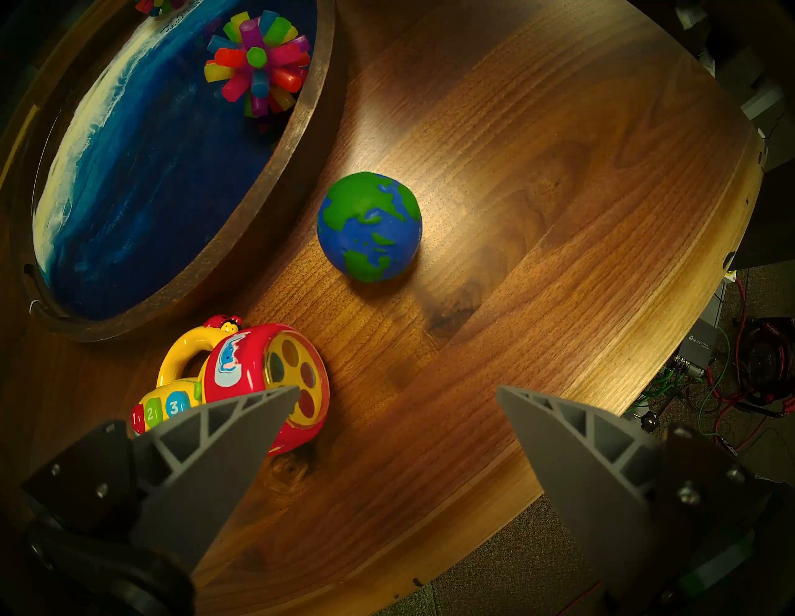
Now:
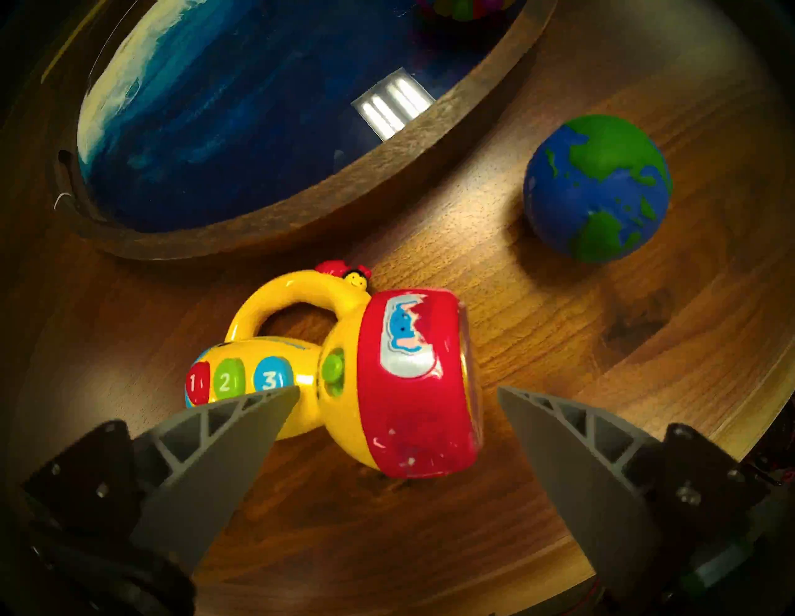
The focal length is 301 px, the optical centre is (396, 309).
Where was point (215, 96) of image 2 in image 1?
[123, 209]
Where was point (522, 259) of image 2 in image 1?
[352, 284]
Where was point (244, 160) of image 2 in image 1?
[148, 255]
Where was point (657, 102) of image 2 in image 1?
[449, 122]
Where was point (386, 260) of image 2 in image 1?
[257, 306]
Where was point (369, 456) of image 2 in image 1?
hidden
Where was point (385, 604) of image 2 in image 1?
[326, 581]
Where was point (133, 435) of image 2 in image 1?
hidden
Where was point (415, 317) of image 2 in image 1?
[236, 348]
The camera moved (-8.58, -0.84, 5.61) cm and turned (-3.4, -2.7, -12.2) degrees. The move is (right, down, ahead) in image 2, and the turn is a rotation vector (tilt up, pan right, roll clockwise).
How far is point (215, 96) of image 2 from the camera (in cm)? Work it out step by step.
Same point in image 1: (123, 209)
Lens distortion: too large to triangulate
Depth by eye ≈ 17.2 cm
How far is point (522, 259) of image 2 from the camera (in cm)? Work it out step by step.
Same point in image 1: (352, 284)
Lens distortion: small
With the camera's turn undone = (352, 284) rotated by (3.4, 2.7, 12.2) degrees = (374, 259)
Parallax in x = 374 - 522 = -148 px
Pixels from centre = 374 - 396 = -22 px
Depth = (focal length × move right - pixels from centre × move ahead) / parallax = (301 × (-8.58) - (-22) × 5.61) / (-148) = (-2582.58 - (-123.42)) / (-148) = -2459.16 / (-148) = 16.6 cm
